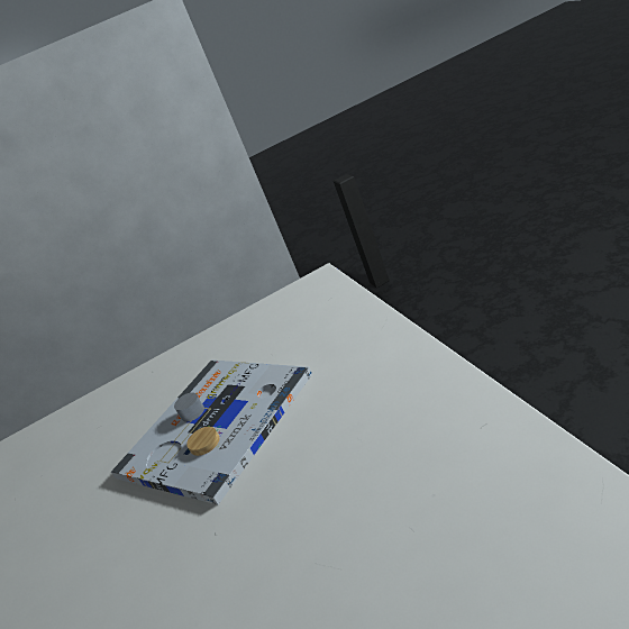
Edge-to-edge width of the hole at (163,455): 4 cm
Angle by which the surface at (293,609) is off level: 0 deg
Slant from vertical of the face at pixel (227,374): 90 deg
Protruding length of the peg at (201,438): 1 cm
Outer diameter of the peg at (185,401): 3 cm
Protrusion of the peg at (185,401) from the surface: 2 cm
